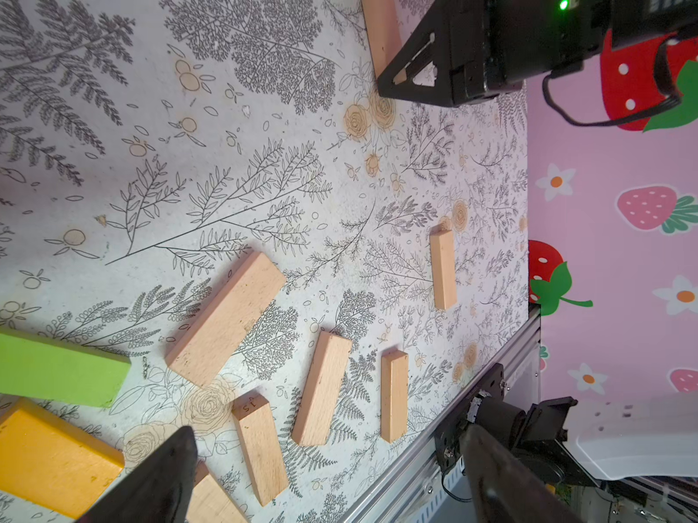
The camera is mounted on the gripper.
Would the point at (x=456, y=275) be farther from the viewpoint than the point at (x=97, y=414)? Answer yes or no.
yes
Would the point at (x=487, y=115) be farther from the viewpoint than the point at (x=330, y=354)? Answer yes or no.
yes
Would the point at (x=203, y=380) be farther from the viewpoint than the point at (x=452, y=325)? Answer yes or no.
no
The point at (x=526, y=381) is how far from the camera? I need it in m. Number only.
0.618
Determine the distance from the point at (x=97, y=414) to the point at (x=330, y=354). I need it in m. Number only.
0.157
